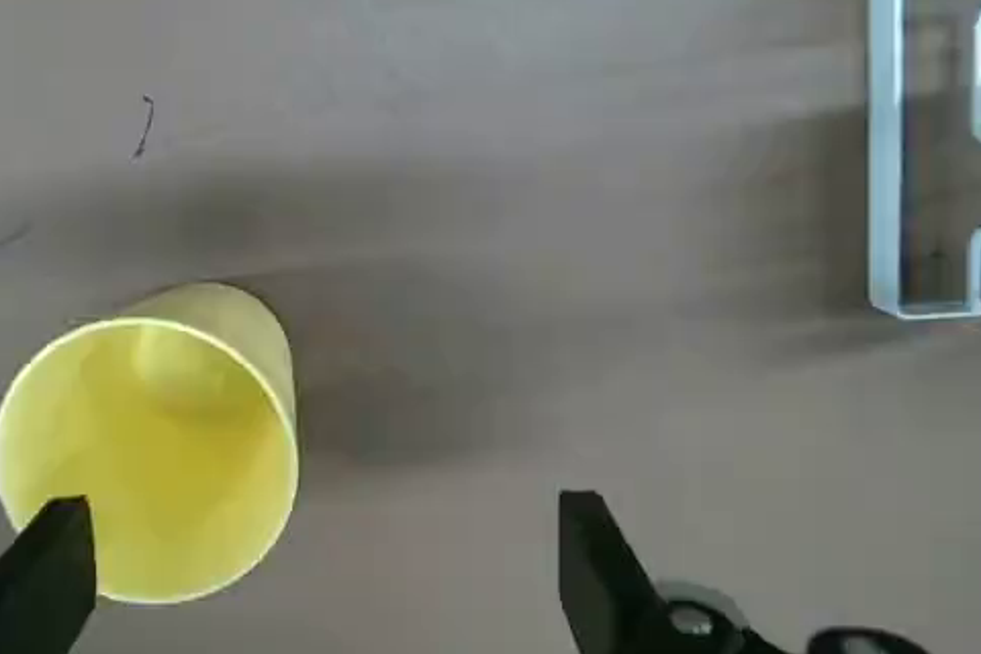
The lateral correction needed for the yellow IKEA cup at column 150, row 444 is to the left.
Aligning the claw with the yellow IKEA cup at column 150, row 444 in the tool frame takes 6.4 cm to the left and 2.8 cm down.
